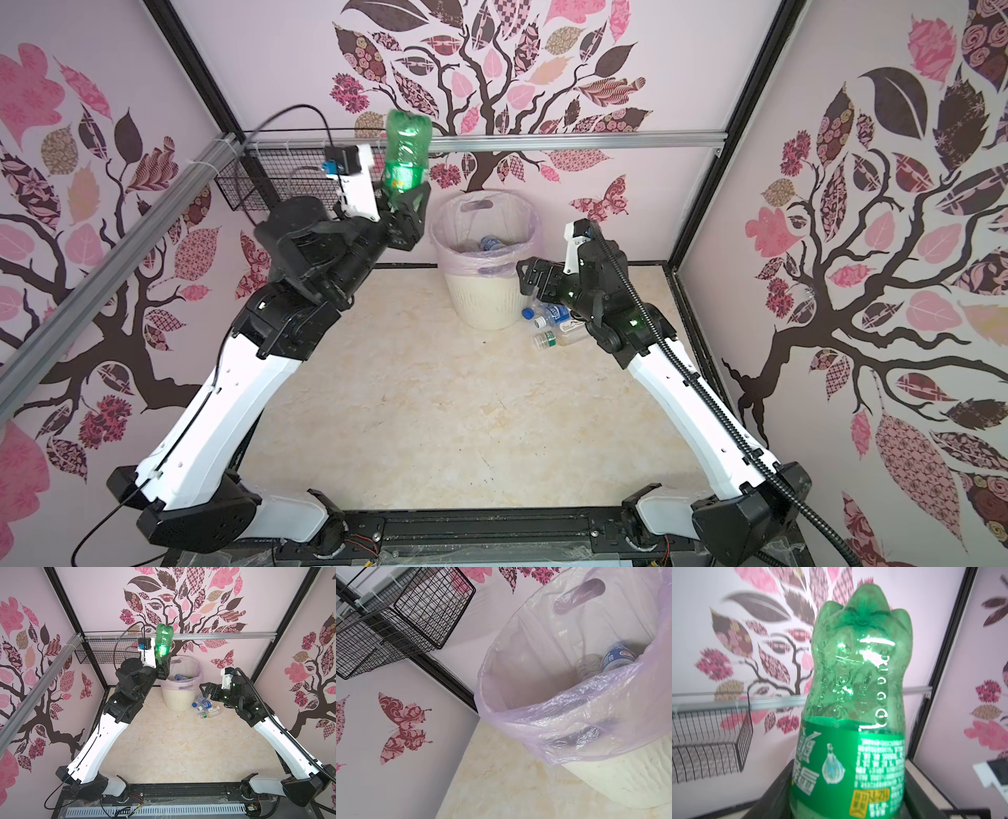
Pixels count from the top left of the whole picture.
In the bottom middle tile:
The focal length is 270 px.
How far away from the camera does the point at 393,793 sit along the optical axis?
0.78 m

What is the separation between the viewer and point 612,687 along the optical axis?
19.2cm

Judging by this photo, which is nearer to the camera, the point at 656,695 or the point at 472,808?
the point at 656,695

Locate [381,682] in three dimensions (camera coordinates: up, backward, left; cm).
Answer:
(2.3, -80.1, 30.8)

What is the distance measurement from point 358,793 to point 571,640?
0.62 metres

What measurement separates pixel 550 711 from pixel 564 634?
260mm

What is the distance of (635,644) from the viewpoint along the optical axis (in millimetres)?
416

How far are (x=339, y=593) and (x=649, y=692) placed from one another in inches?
29.67

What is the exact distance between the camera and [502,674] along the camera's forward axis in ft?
1.31

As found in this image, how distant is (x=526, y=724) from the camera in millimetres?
248

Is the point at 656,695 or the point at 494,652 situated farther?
the point at 494,652

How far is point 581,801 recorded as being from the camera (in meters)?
0.49

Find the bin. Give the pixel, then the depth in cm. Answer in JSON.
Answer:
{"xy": [627, 777], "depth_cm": 31.2}

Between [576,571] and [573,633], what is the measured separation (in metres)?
0.10

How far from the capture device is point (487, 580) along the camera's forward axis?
0.57m

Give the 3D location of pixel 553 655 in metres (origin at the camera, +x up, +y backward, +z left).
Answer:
(0.061, -0.463, -0.089)

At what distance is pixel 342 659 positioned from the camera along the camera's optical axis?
0.72 m

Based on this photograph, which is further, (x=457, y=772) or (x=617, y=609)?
(x=457, y=772)
